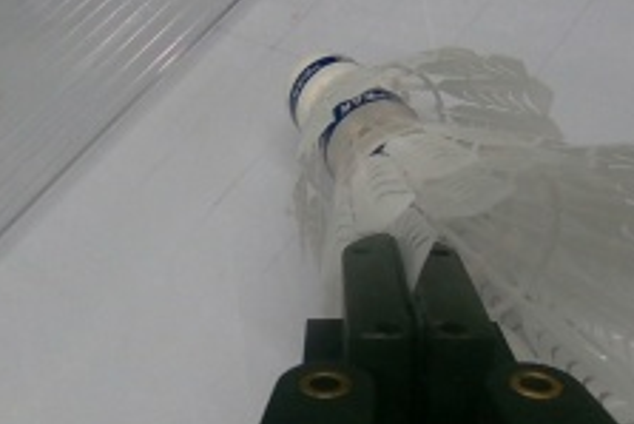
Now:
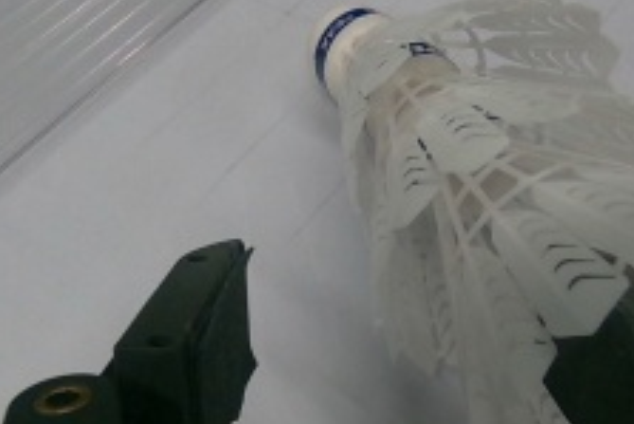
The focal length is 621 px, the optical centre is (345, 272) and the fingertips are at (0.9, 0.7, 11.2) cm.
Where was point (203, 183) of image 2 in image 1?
[193, 217]
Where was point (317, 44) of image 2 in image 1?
[290, 89]
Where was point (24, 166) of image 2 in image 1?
[42, 208]
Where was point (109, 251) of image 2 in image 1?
[113, 284]
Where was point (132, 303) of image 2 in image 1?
[133, 330]
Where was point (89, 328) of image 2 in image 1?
[97, 354]
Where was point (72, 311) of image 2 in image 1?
[83, 339]
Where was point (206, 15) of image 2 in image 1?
[199, 55]
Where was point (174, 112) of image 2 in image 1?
[170, 150]
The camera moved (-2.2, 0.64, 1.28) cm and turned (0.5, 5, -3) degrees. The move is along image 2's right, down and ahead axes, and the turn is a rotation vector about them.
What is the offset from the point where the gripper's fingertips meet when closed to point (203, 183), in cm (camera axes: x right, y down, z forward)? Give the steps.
Same point in image 1: (193, 217)
Lens distortion: small
Corrected for the turn = (193, 217) rotated by (-0.5, -5, 3) degrees = (137, 212)
Disparity in x = 137 − 203 = -66 px
Pixels from centre = 137 − 345 = -208 px
Depth = (focal length × move right − pixels from centre × move ahead) ÷ disparity = (621 × (-2.2) − (-208) × 1.28) ÷ (-66) = (-1366.2 − (-266.24)) ÷ (-66) = -1099.96 ÷ (-66) = 16.7 cm
Right of the camera = (x − centre x) × depth ÷ focal length = (203 − 345) × 16.7 ÷ 621 = -3.8 cm
Down from the camera = (y − centre y) × depth ÷ focal length = (183 − 272) × 16.7 ÷ 621 = -2.4 cm
Offset = (right, down, depth) − fingertips = (-3.8, -2.4, 16.7) − (0.9, 0.7, 11.2) = (-4.7, -3.1, 5.5) cm
Between the fingers? no
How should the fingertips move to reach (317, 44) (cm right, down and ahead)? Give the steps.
Same point in image 1: (290, 89)
Lens distortion: small
Corrected for the turn = (290, 89) rotated by (-0.5, -5, 3) degrees = (245, 89)
Disparity in x = 245 − 317 = -72 px
Pixels from centre = 245 − 345 = -100 px
Depth = (focal length × move right − pixels from centre × move ahead) ÷ disparity = (621 × (-2.2) − (-100) × 1.28) ÷ (-72) = (-1366.2 − (-128)) ÷ (-72) = -1238.2 ÷ (-72) = 17.2 cm
Right of the camera = (x − centre x) × depth ÷ focal length = (317 − 345) × 17.2 ÷ 621 = -0.8 cm
Down from the camera = (y − centre y) × depth ÷ focal length = (44 − 272) × 17.2 ÷ 621 = -6.3 cm
Offset = (right, down, depth) − fingertips = (-0.8, -6.3, 17.2) − (0.9, 0.7, 11.2) = (-1.7, -7.0, 6.0) cm
Between the fingers? no
